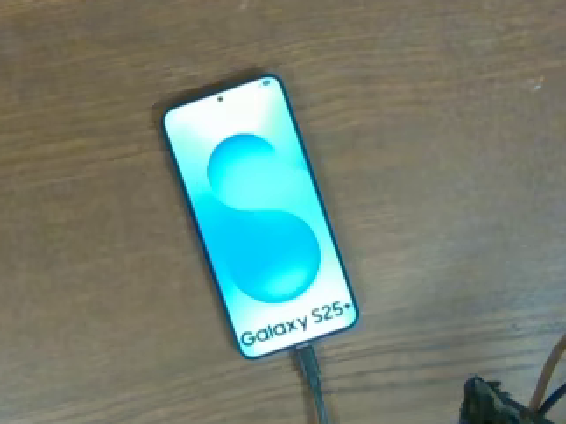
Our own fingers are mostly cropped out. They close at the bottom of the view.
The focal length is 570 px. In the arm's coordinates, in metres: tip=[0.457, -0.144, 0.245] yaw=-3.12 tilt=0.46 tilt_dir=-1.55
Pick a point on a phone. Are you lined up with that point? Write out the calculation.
Phone: pixel (235, 142)
Where the gripper would land: (198, 270)
Gap right in the picture ≈ 0.022 m
Gap up in the picture ≈ 0.077 m
Picture right, in the arm's axes = (cos(yaw), sin(yaw)) = (cos(-3.12), sin(-3.12)) = (-1.000, -0.022)
Picture up, in the arm's axes = (-sin(yaw), cos(yaw)) = (0.022, -1.000)
Move = gap right × picture right + gap up × picture up = 0.022 × (-1.000, -0.022) + 0.077 × (0.022, -1.000) = (-0.020, -0.077) m
Goal = tip + move = (0.457, -0.144) + (-0.020, -0.077) = (0.437, -0.221) m
Distance to move = √((-0.020)² + (-0.077)²) = 0.080 m
Lined up (within 0.02 m)? 0.080 ≥ 0.02, so no
